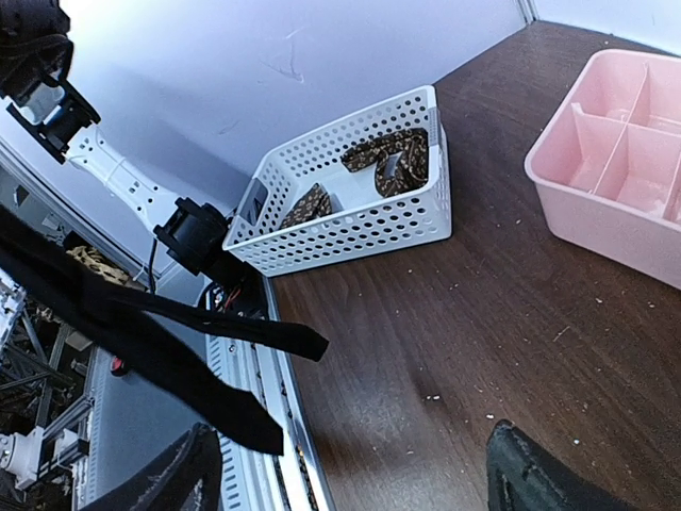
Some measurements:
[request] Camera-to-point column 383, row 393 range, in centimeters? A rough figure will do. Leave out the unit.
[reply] 31
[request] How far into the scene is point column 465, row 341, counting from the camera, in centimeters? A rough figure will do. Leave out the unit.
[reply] 30
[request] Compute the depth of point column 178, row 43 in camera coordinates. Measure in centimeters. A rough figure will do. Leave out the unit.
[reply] 50
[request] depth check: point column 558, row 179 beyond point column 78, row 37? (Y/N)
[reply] N
